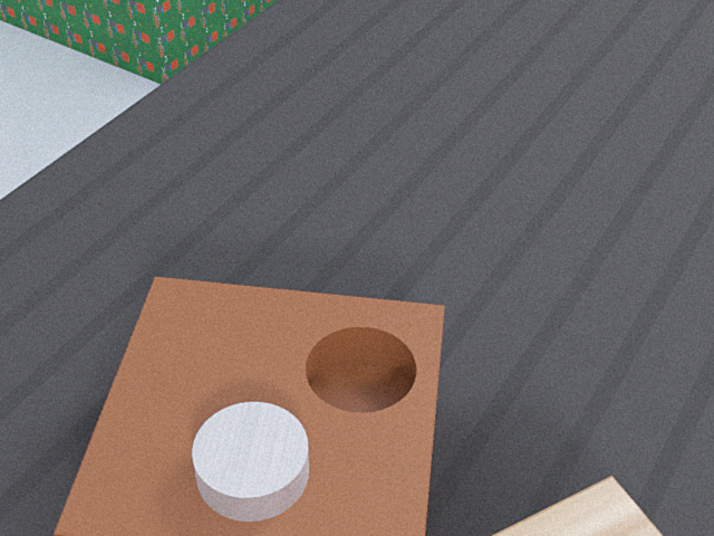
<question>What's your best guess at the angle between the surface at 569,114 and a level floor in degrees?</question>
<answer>roughly 0°</answer>
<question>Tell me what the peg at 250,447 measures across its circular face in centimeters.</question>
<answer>roughly 3cm</answer>
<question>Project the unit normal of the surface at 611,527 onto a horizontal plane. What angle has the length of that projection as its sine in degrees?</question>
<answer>roughly 0°</answer>
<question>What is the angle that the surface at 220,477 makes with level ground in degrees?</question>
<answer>roughly 0°</answer>
